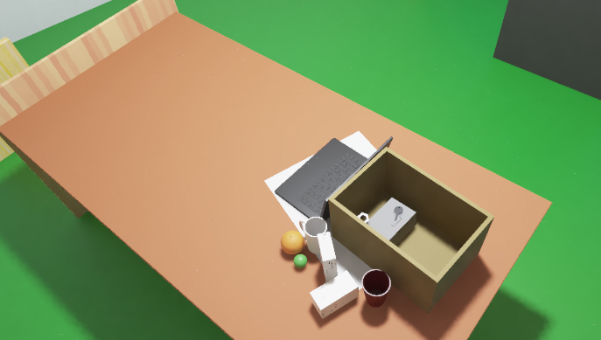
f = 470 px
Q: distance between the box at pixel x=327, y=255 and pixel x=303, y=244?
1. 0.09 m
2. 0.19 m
2.
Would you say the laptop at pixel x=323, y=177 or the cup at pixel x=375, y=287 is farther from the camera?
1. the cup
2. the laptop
2.
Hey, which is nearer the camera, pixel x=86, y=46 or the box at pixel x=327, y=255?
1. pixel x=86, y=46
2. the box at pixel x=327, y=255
2.
